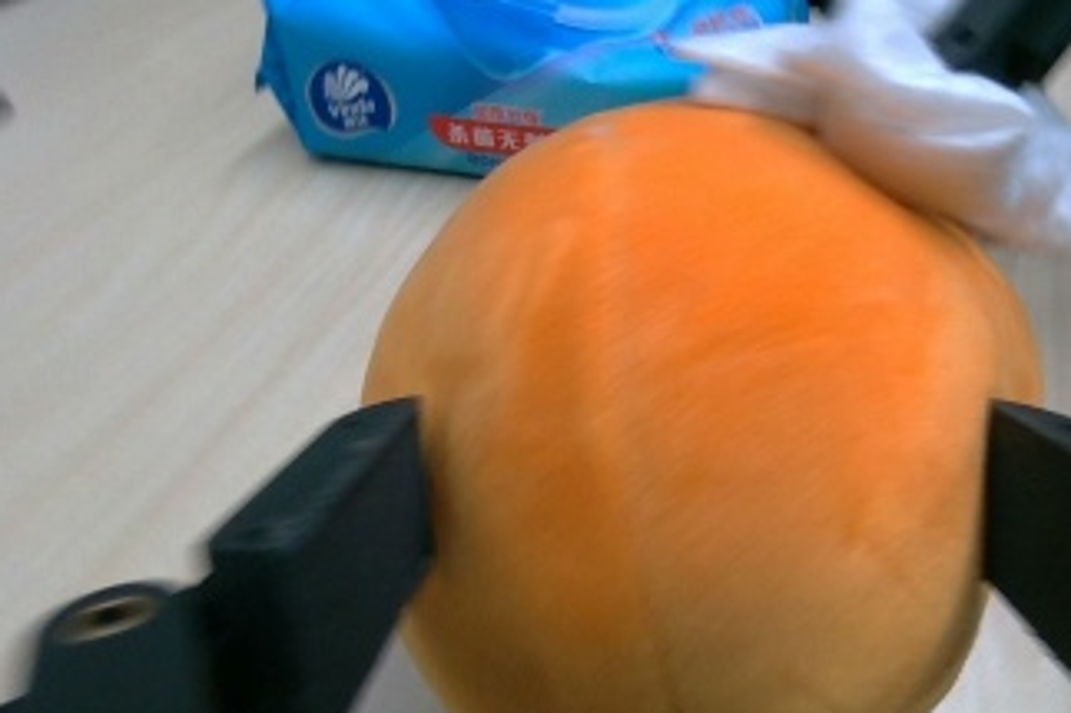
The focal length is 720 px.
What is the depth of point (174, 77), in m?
0.34
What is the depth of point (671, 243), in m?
0.08
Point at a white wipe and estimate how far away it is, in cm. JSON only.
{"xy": [930, 127], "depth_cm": 9.7}
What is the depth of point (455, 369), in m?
0.09
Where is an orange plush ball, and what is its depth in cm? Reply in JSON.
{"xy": [697, 455], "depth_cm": 7.8}
